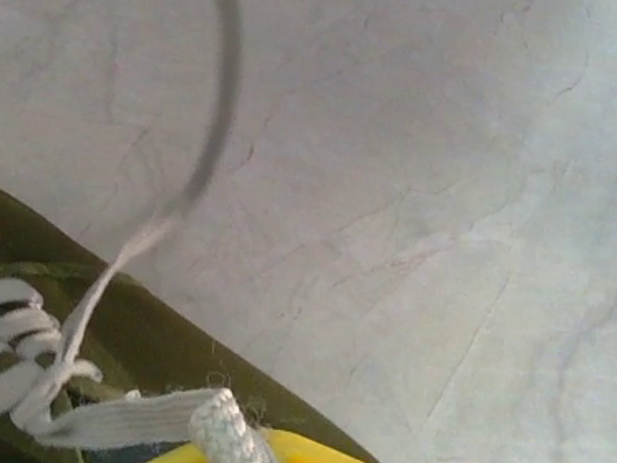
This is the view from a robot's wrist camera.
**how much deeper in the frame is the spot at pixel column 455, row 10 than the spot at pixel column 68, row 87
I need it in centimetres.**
approximately 14.5 centimeters

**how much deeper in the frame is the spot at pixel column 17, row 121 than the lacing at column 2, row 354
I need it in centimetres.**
approximately 11.5 centimeters

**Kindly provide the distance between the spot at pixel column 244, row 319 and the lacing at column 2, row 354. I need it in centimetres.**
approximately 12.4 centimeters

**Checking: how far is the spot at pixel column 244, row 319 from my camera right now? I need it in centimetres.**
approximately 28.4 centimeters

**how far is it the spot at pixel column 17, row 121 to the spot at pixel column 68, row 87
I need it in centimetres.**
approximately 3.3 centimeters

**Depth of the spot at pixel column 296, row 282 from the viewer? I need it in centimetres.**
approximately 30.2 centimeters

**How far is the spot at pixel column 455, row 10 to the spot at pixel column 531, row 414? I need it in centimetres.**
approximately 27.4 centimeters

